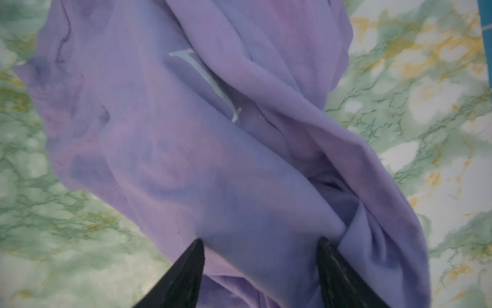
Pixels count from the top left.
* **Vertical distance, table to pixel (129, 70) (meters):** 0.047
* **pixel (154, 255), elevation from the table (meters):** 0.000
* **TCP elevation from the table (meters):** 0.072
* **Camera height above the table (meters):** 0.166
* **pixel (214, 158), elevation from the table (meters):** 0.070
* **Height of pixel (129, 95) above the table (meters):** 0.047
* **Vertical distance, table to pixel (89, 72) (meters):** 0.030
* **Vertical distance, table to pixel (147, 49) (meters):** 0.064
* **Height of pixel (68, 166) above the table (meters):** 0.020
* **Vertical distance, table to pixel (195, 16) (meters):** 0.068
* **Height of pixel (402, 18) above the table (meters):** 0.000
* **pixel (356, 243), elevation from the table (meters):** 0.081
